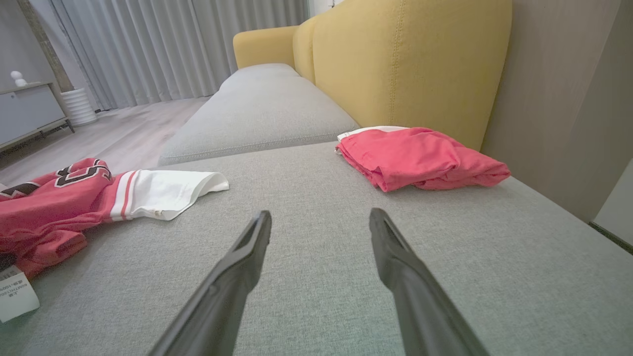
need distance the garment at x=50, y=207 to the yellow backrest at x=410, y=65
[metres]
The vector from the garment at x=50, y=207 to the yellow backrest at x=410, y=65 has a length of 0.637 m.
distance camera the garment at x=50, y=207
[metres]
The range from the camera to the garment at x=50, y=207 is 0.217 m.
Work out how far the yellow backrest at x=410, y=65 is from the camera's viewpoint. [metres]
The z-distance from the camera to the yellow backrest at x=410, y=65 is 0.536 m.
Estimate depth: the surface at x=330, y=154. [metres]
The surface at x=330, y=154 appears at a camera distance of 0.403 m.
